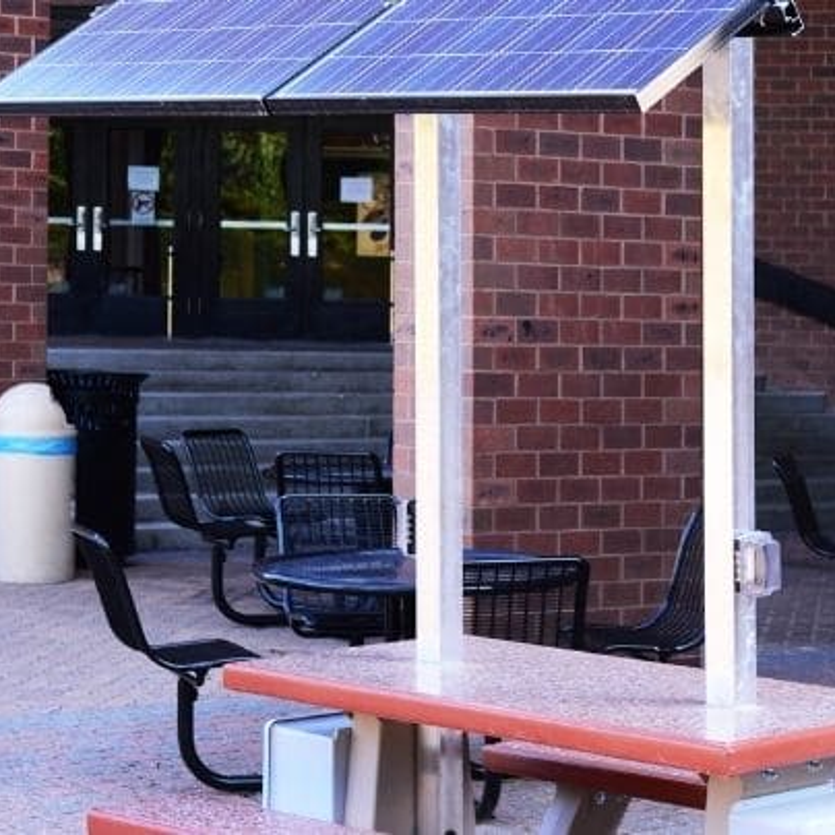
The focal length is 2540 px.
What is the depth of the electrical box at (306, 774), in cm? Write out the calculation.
Edge pixels: (329, 712), (329, 823)
True span ≈ 27.0 cm
Apparent span = 823 - 712 = 111 px
Distance from the camera = focal length · true span / apparent span = 2540 · 27.0 / 111 = 617.8 cm
